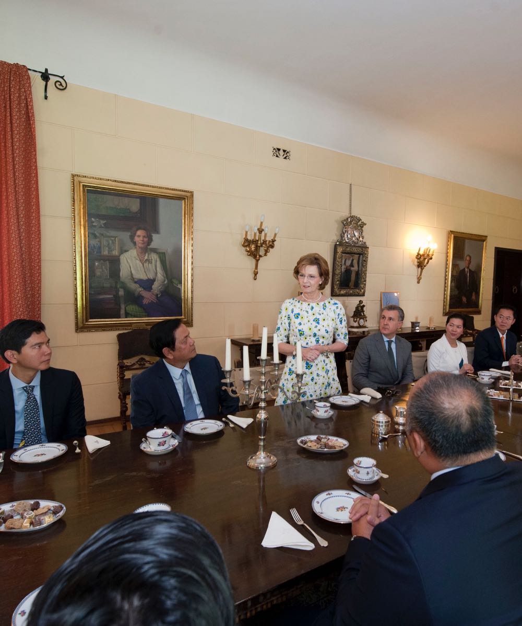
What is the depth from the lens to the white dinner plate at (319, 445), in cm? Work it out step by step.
Opposite edges: (297, 444), (349, 444)
True span parallel to the image plane ≈ 25.8 cm
Span in the image = 349 − 297 = 52 px
Focal length ≈ 400 px
Distance from the camera = focal length × true span / span in the image = 400 × 25.8 / 52 = 198.5 cm
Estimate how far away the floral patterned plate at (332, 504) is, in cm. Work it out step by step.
Opposite edges: (314, 497), (359, 497)
True span parallel to the image plane ≈ 16.3 cm
Span in the image = 359 − 314 = 45 px
Distance from the camera = focal length × true span / span in the image = 400 × 16.3 / 45 = 144.9 cm
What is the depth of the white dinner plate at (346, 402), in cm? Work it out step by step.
Opposite edges: (329, 400), (360, 402)
True span parallel to the image plane ≈ 21.6 cm
Span in the image = √((360 − 329)² + (402 − 400)²) = 31 px
Distance from the camera = focal length × true span / span in the image = 400 × 21.6 / 31 = 278.7 cm
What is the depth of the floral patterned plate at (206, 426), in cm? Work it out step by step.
Opposite edges: (183, 427), (224, 427)
True span parallel to the image plane ≈ 22.6 cm
Span in the image = 224 − 183 = 41 px
Distance from the camera = focal length × true span / span in the image = 400 × 22.6 / 41 = 220.5 cm
